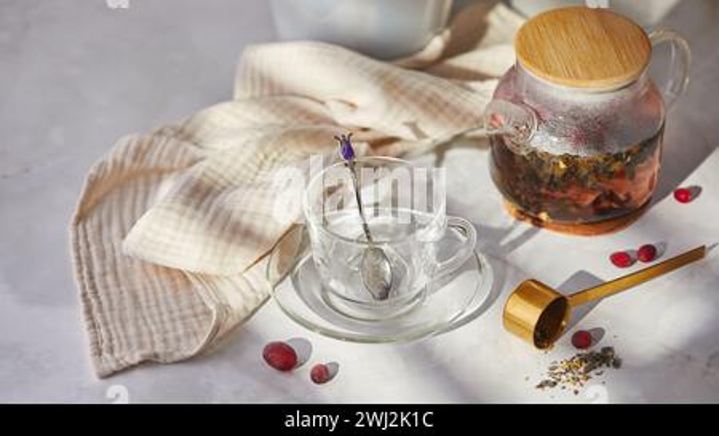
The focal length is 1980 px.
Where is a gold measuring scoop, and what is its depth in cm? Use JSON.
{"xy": [556, 309], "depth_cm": 129.0}
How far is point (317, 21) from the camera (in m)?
1.508
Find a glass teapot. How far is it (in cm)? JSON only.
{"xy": [582, 120], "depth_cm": 131.2}
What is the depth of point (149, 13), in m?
1.648
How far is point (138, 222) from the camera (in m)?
1.358
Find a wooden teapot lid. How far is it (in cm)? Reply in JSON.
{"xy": [583, 48], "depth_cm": 131.0}
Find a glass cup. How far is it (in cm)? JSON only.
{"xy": [389, 229], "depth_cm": 136.1}
